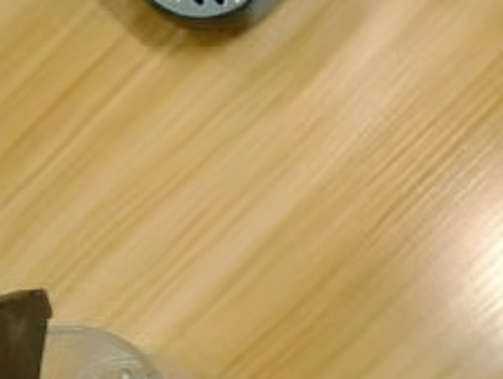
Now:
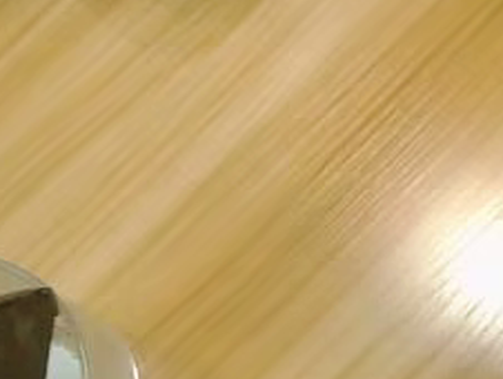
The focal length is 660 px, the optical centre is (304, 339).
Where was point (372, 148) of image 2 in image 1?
[430, 202]
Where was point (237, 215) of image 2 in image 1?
[302, 265]
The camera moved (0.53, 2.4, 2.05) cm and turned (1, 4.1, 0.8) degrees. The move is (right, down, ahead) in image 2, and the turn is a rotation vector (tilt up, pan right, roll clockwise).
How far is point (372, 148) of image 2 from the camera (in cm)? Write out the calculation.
Match in image 1: (430, 202)
Lens distortion: small
With the camera's turn undone = (430, 202) rotated by (-1, -4.1, -0.8) degrees = (379, 214)
Disparity in y = 214 - 148 = 66 px
Pixels from centre = 214 - 339 = -125 px
Depth = (focal length * move down - pixels from centre * move ahead) / disparity = (660 * 2.4 - (-125) * 2.05) / 66 = (1584 - (-256.25)) / 66 = 1840.25 / 66 = 27.9 cm
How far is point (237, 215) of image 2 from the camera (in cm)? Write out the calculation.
Match in image 1: (302, 265)
Lens distortion: small
With the camera's turn undone = (302, 265) rotated by (-1, -4.1, -0.8) degrees = (254, 277)
Disparity in y = 277 - 215 = 62 px
Pixels from centre = 277 - 339 = -62 px
Depth = (focal length * move down - pixels from centre * move ahead) / disparity = (660 * 2.4 - (-62) * 2.05) / 62 = (1584 - (-127.1)) / 62 = 1711.1 / 62 = 27.6 cm
